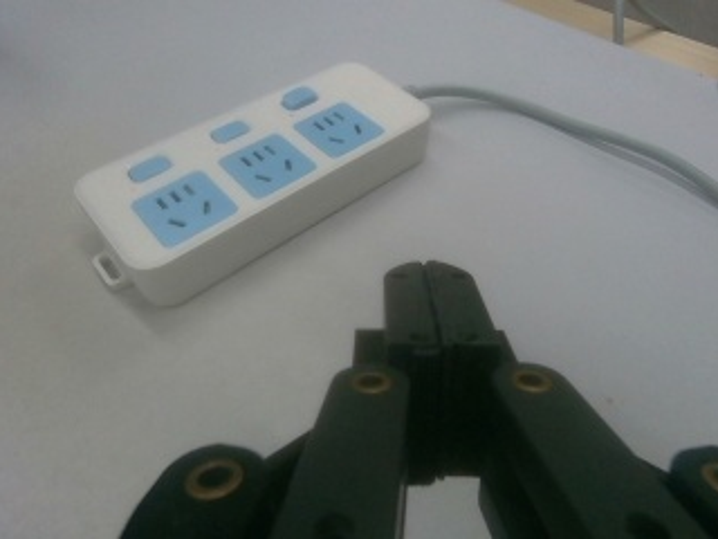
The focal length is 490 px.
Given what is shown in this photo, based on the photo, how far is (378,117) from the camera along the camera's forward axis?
25.2 cm

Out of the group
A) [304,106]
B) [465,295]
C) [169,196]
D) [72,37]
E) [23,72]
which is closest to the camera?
[465,295]

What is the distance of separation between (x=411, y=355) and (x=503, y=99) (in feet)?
0.877

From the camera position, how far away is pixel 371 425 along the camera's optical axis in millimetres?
64

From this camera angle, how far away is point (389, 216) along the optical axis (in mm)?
250

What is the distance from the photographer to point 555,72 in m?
0.335

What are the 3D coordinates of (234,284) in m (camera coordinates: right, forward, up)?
(-0.056, 0.224, -0.007)

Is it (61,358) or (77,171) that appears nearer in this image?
(61,358)

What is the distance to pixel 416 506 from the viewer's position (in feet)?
0.548

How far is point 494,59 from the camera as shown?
34.5cm

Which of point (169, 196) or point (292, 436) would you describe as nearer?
point (292, 436)

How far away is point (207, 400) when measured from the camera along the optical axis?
0.190m

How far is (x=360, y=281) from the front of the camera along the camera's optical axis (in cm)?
22.5

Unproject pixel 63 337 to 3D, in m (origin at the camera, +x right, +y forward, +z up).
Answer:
(-0.122, 0.207, -0.028)

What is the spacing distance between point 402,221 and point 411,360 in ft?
0.561

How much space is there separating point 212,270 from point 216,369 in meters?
0.043

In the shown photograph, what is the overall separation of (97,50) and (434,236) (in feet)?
0.902

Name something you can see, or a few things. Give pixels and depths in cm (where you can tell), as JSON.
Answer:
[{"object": "power strip", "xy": [252, 178], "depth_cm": 22.2}, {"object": "cable", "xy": [669, 160]}]
